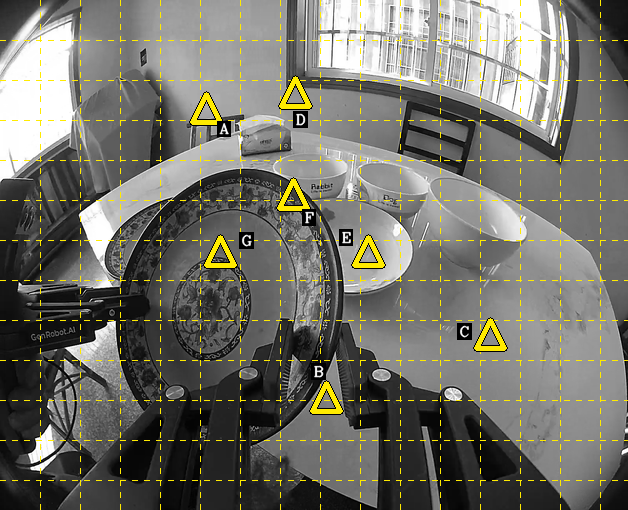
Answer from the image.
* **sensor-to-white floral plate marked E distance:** 30.3 cm.
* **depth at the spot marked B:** 17.6 cm.
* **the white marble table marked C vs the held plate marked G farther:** The white marble table.
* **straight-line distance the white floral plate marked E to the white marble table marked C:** 18.5 cm.
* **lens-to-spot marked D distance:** 112.9 cm.
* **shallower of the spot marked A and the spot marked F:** The spot marked F.
